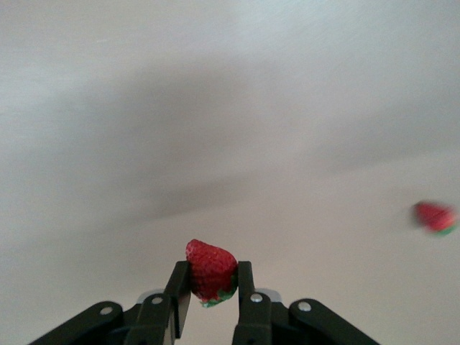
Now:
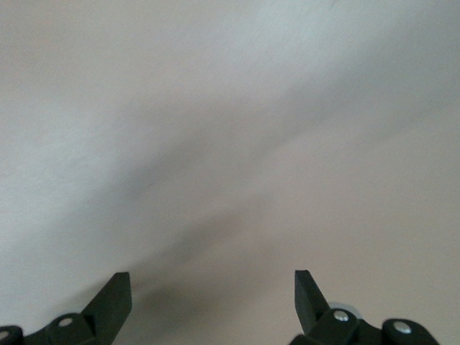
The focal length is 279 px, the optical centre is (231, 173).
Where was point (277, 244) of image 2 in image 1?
[128, 207]
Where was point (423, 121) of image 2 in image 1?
[290, 123]
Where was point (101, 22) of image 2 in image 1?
out of view
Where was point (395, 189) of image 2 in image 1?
[253, 184]
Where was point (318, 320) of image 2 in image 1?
on the gripper
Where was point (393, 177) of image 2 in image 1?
[252, 172]
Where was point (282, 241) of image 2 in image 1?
[132, 206]
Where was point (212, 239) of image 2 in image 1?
[60, 186]
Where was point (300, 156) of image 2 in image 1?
[159, 123]
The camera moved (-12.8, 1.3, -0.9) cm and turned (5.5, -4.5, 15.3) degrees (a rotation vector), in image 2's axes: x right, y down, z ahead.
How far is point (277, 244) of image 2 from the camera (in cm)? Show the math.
In image 1: (128, 207)
Lens distortion: small
Corrected for the turn = (128, 207) rotated by (-5.5, 4.5, -15.3) degrees = (166, 256)
Shift in x = 166 - 277 = -111 px
Pixels from centre = 166 - 231 = -65 px
Depth = (focal length * move right - pixels from centre * move ahead) / shift = (279 * (-12.8) - (-65) * (-0.9)) / (-111) = (-3571.2 - 58.5) / (-111) = -3629.7 / (-111) = 32.7 cm
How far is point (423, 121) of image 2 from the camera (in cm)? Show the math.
In image 1: (290, 123)
Lens distortion: small
Corrected for the turn = (290, 123) rotated by (-5.5, 4.5, -15.3) degrees = (300, 133)
Shift in x = 300 - 423 = -123 px
Pixels from centre = 300 - 231 = 69 px
Depth = (focal length * move right - pixels from centre * move ahead) / shift = (279 * (-12.8) - 69 * (-0.9)) / (-123) = (-3571.2 - (-62.1)) / (-123) = -3509.1 / (-123) = 28.5 cm
